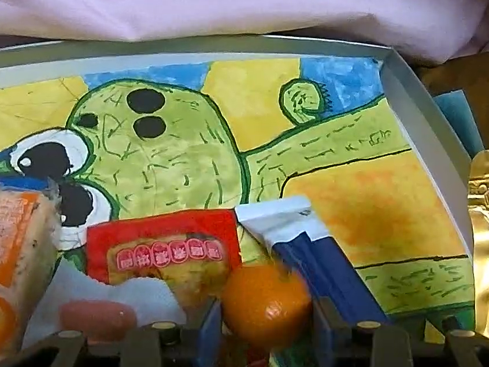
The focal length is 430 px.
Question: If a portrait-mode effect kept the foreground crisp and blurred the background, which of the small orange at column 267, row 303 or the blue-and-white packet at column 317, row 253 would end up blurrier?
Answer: the blue-and-white packet

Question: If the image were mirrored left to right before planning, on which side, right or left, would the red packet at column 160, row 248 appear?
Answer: right

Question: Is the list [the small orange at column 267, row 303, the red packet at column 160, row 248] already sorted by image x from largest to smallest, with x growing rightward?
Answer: yes

